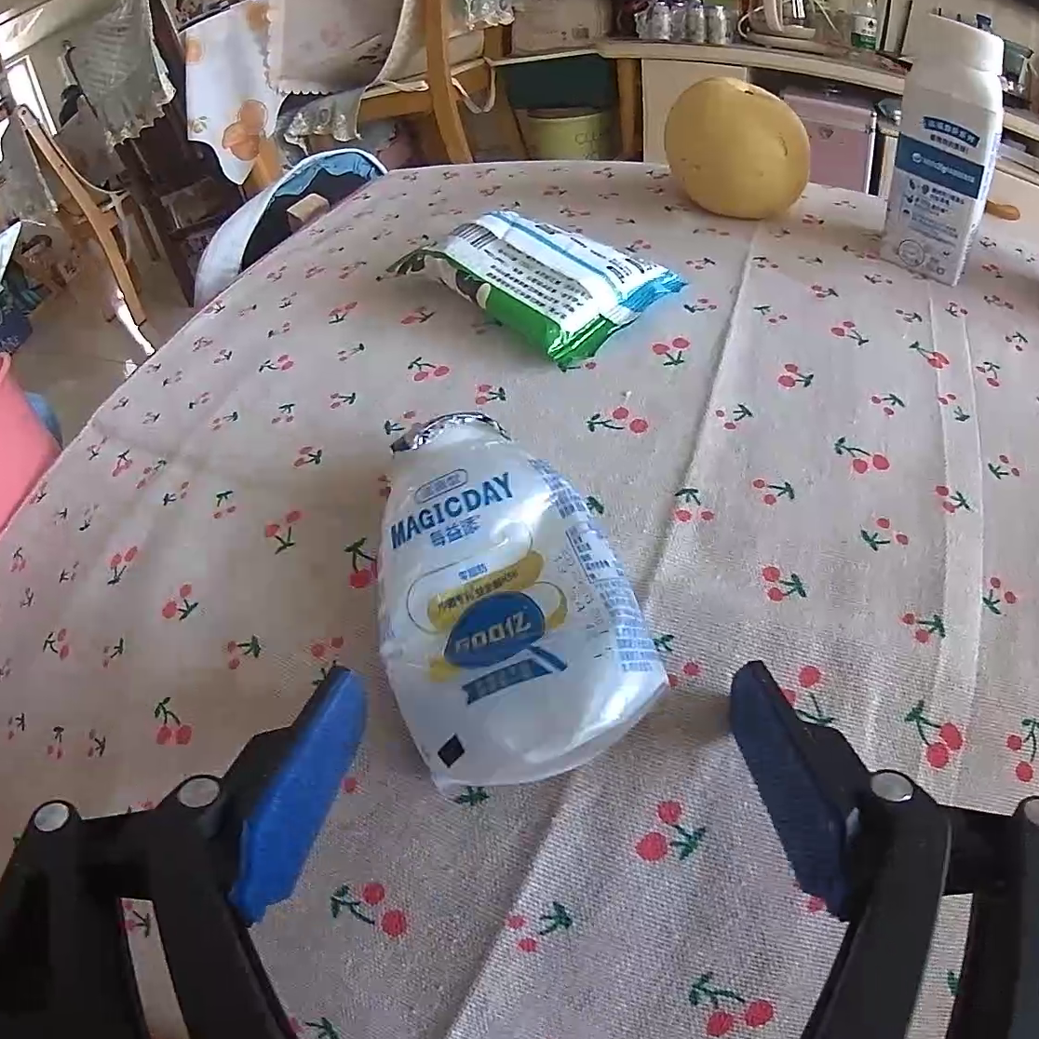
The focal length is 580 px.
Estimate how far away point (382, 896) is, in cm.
10.0
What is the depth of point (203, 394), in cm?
22.4
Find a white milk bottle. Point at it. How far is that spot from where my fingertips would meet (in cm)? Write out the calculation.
Where the fingertips would meet: pixel (558, 682), depth ≈ 12.9 cm
White milk bottle: pixel (515, 649), depth ≈ 11.0 cm
Ahead = object depth - fingertip depth = 11.0 - 12.9 = -1.9 cm
Right of the fingertips ≈ -0.9 cm
Down from the fingertips ≈ -1.2 cm
Distance = sqrt(ahead^2 + right^2 + down^2) = sqrt((-1.9)^2 + (-0.9)^2 + (-1.2)^2) = 2.4 cm
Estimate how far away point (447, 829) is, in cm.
10.9
